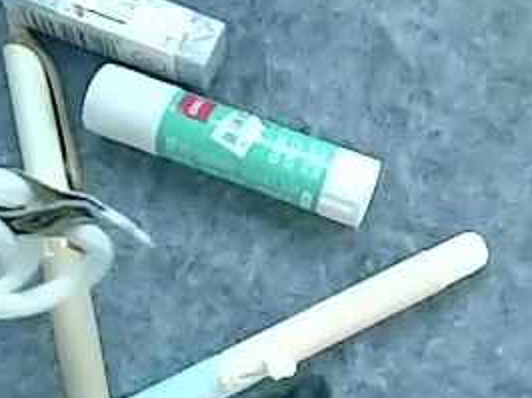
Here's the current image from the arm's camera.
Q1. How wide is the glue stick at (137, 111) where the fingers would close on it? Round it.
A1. 2 centimetres.

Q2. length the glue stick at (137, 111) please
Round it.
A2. 8 centimetres.

